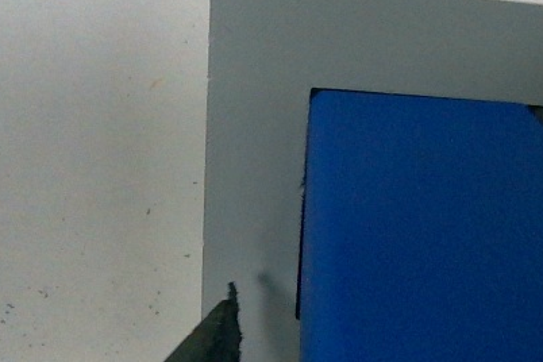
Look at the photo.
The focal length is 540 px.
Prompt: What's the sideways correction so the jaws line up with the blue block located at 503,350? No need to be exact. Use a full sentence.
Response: The off-center distance of the blue block located at 503,350 from the gripper centerline is 1 cm right.

